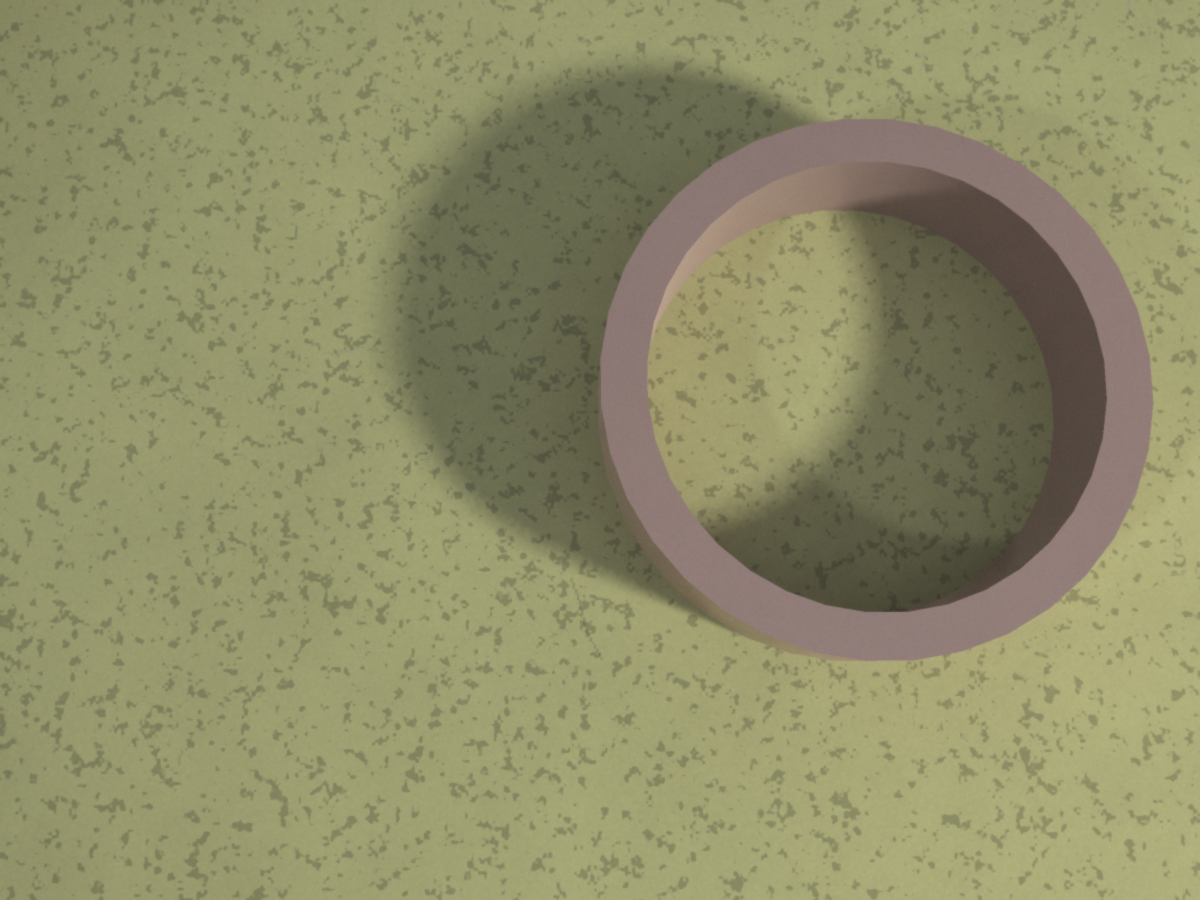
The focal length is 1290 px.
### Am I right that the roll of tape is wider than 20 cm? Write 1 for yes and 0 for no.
0

